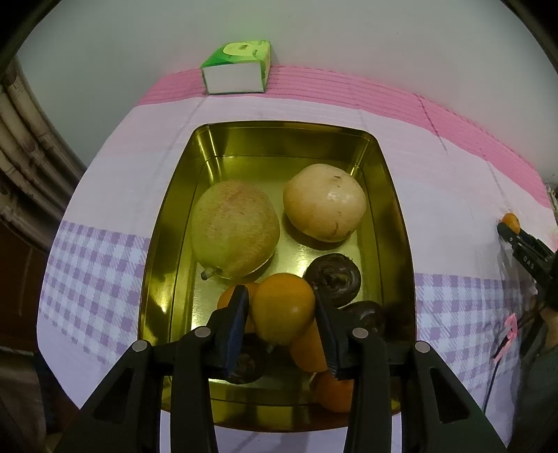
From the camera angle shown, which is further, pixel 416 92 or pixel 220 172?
pixel 416 92

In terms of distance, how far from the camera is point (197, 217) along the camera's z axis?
0.399ft

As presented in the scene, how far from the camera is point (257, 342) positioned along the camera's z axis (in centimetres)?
13.0

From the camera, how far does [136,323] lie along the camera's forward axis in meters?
0.14

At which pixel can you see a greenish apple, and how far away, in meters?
(233,233), 0.118 meters

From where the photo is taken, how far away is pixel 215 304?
0.511 ft

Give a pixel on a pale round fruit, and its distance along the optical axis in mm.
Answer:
[324, 201], 144 mm

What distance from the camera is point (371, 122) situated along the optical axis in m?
0.26

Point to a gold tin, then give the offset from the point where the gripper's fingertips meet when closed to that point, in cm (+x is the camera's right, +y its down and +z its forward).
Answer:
[164,251], offset (-8.4, -2.3, 1.0)

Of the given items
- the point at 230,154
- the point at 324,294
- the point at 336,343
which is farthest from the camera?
the point at 230,154

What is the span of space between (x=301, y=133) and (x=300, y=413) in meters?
0.24

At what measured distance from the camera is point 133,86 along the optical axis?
1.148 ft

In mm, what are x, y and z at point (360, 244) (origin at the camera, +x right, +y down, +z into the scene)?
(71, 8, 179)

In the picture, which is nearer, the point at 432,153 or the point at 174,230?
the point at 174,230

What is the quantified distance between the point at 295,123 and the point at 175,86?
313mm

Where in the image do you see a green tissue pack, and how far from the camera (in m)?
[237, 69], 0.238 m

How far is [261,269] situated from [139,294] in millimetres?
113

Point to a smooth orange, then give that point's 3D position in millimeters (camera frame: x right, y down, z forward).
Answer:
(279, 313), at (0, 35, 93)

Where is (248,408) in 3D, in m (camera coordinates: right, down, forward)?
(-0.024, 0.131, 0.122)

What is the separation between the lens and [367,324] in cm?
12.8

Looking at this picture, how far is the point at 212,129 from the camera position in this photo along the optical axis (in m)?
0.18

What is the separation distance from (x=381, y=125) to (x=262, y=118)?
0.553 feet
